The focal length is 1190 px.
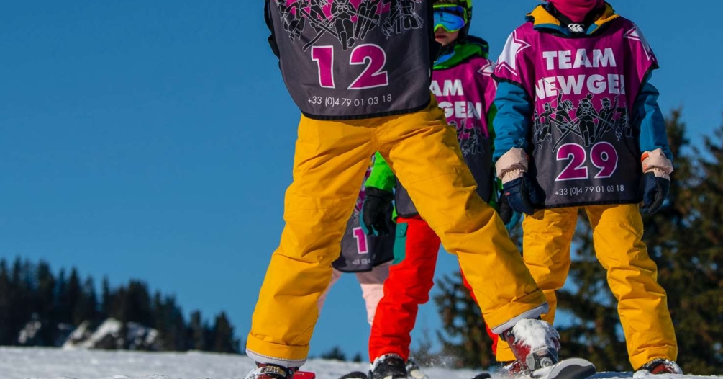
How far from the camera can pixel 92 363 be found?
14.5 meters

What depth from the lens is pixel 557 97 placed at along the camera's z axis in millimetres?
6754

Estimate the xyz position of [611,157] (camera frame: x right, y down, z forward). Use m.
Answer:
(1.41, -0.18, 6.62)

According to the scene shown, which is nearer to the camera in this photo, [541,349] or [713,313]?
[541,349]

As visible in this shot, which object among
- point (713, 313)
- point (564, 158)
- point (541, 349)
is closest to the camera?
point (541, 349)

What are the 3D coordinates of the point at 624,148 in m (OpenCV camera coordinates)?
(1.49, -0.23, 6.66)

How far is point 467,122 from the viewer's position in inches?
297

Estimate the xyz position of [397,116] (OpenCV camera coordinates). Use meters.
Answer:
(0.15, -0.30, 4.95)

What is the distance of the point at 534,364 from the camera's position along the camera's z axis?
15.6 ft

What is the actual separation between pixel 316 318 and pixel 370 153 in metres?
0.74

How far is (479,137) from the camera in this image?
757 centimetres

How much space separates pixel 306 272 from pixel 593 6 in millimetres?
2772

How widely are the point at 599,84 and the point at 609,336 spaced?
18.5 m

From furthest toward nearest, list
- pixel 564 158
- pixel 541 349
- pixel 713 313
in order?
pixel 713 313 → pixel 564 158 → pixel 541 349

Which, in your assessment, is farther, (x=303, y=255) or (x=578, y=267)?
(x=578, y=267)

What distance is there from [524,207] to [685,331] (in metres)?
18.6

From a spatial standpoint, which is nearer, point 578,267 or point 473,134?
point 473,134

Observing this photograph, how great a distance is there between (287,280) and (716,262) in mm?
21588

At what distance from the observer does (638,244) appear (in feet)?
21.8

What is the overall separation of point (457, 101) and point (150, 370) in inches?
264

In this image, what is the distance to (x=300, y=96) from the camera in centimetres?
504

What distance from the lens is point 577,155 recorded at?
262 inches

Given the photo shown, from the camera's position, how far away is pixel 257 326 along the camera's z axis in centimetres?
504
